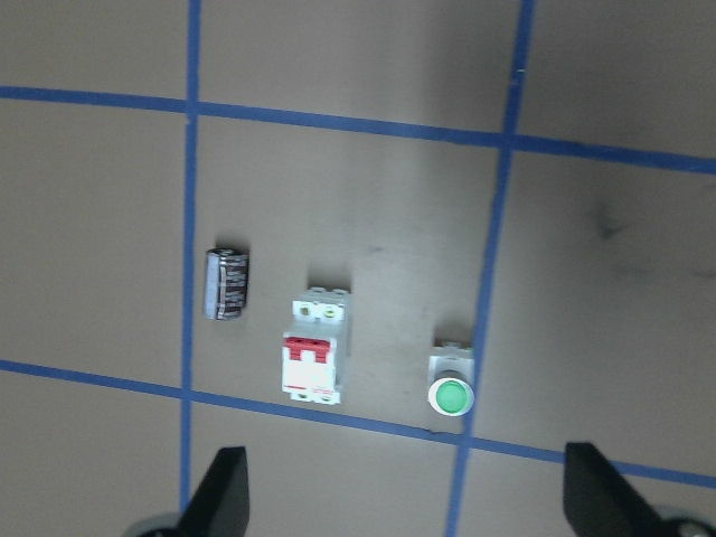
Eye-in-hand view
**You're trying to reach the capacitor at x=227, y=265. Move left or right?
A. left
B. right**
A.

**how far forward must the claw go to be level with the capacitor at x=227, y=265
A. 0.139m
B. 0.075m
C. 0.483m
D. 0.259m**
D.

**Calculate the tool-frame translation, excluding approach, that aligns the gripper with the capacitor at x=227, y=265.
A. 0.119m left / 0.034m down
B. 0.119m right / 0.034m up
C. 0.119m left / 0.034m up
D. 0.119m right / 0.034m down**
C.

